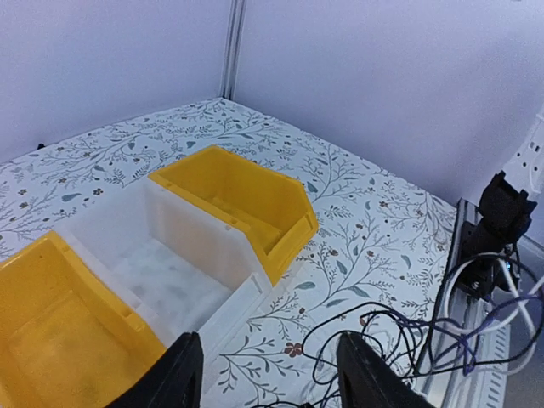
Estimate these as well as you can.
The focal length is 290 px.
1. Swinging the camera left or right: which one points it more away from the translucent white plastic bin at pixel (184,268)?
Right.
2. Which half of the photo should I crop off to remove the translucent white plastic bin at pixel (184,268), right or left?
Left.
